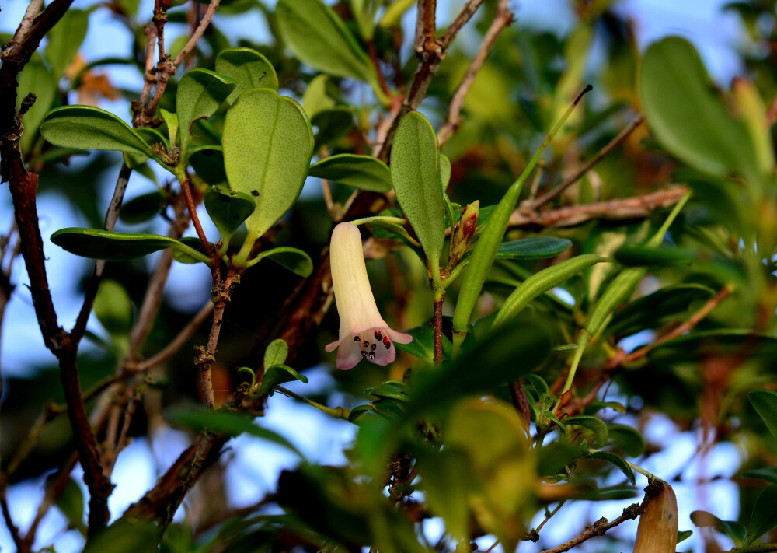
Straight-line distance, the flower corolla tube located at (358, 305) to the flower bud located at (465, 229) in mm?
31 mm
I'd like to know the width of the flower bud located at (465, 229). Use mm.
4 mm
Can you estimate how long the flower bud located at (465, 229) is in mm?
12 mm
Tell me the actual length of the flower corolla tube located at (358, 305). Use mm.
31 mm
Give me the depth of the flower corolla tube located at (358, 305). Use mm.
211 mm
